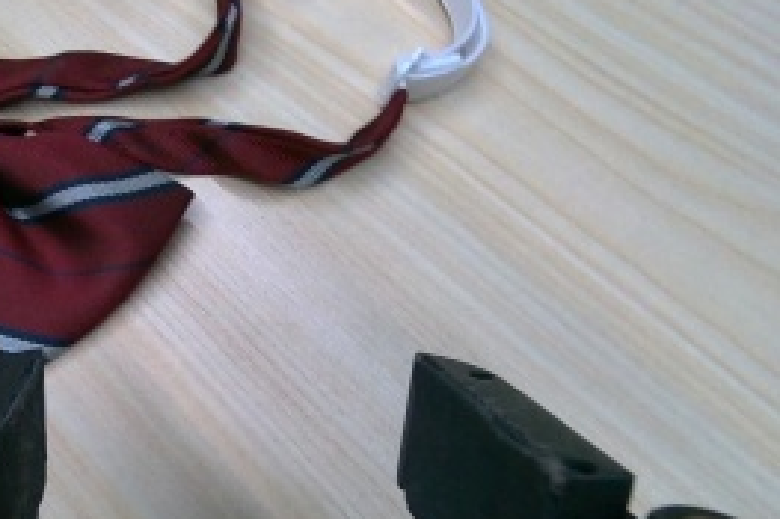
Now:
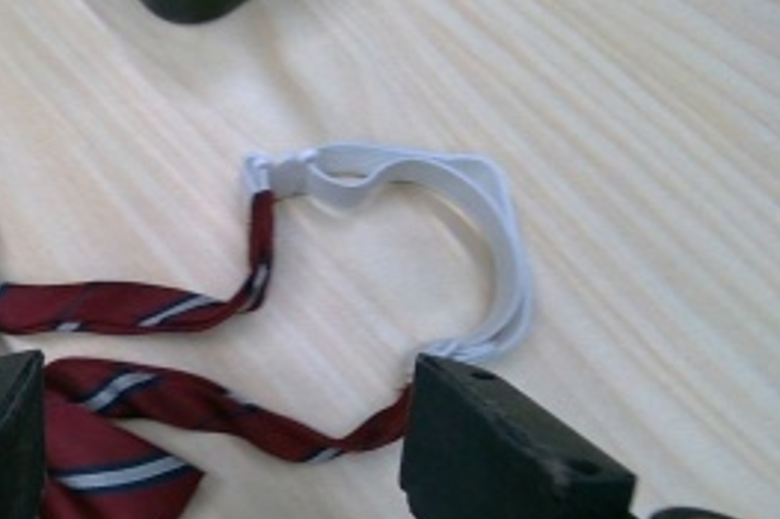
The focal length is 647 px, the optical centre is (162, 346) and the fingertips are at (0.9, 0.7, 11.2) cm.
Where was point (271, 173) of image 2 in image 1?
out of view
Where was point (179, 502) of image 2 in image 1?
[170, 220]
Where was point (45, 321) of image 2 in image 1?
[24, 84]
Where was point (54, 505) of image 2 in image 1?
[37, 242]
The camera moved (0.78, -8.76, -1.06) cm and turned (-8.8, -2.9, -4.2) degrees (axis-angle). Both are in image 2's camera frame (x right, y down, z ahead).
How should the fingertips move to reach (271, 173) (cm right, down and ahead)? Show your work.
Match in image 1: out of view, so can't triangulate
Depth by eye: about 17.0 cm
Right of the camera = (x - centre x) * depth / focal length = (271 - 162) * 17.0 / 647 = 2.9 cm
Down from the camera = (y - centre y) * depth / focal length = (173 - 346) * 17.0 / 647 = -4.5 cm
Offset = (right, down, depth) - fingertips = (2.9, -4.5, 17.0) - (0.9, 0.7, 11.2) = (2.0, -5.2, 5.8) cm
If I closed now, would that point be between the fingertips? no
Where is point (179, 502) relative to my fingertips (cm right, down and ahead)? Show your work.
Match in image 1: (170, 220)
Lens distortion: small
With the camera's turn undone = (170, 220) rotated by (8.8, 2.9, 4.2) degrees = (217, 115)
Parallax in y = 115 - 502 = -387 px
Pixels from centre = 115 - 346 = -231 px
Depth = (focal length * move down - pixels from centre * move ahead) / parallax = (647 * (-8.76) - (-231) * (-1.06)) / (-387) = (-5667.72 - 244.86) / (-387) = -5912.58 / (-387) = 15.3 cm
Right of the camera = (x - centre x) * depth / focal length = (179 - 162) * 15.3 / 647 = 0.4 cm
Down from the camera = (y - centre y) * depth / focal length = (502 - 346) * 15.3 / 647 = 3.7 cm
Offset = (right, down, depth) - fingertips = (0.4, 3.7, 15.3) - (0.9, 0.7, 11.2) = (-0.5, 3.0, 4.1) cm
If I closed now, would that point be between the fingertips? no
